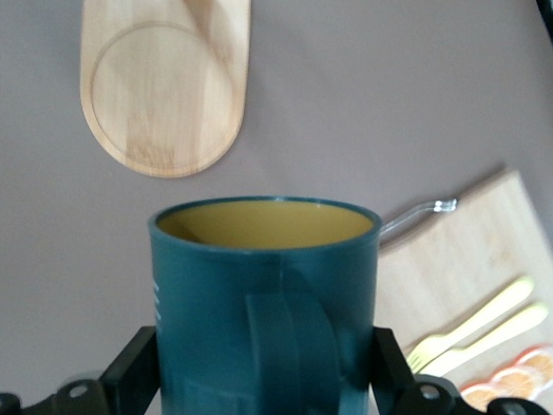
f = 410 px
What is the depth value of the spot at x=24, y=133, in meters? Its depth is about 0.360 meters.
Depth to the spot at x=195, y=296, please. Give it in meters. 0.112 meters.
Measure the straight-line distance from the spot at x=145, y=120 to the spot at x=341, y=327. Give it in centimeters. I'd say 29.2 centimeters.
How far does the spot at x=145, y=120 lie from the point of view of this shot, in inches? About 14.0 inches.
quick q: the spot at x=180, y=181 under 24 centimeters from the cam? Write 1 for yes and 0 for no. 0
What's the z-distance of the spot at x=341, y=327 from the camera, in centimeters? The depth is 11.9 centimeters.
